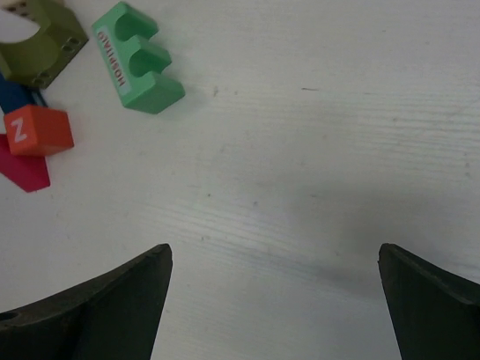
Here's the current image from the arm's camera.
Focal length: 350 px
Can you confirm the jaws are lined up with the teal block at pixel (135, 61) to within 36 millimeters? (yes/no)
No.

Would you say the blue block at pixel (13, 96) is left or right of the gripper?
Should be left.

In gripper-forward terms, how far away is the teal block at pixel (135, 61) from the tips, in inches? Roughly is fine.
5 inches.

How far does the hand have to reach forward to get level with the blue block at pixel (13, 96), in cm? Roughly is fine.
15 centimeters forward.

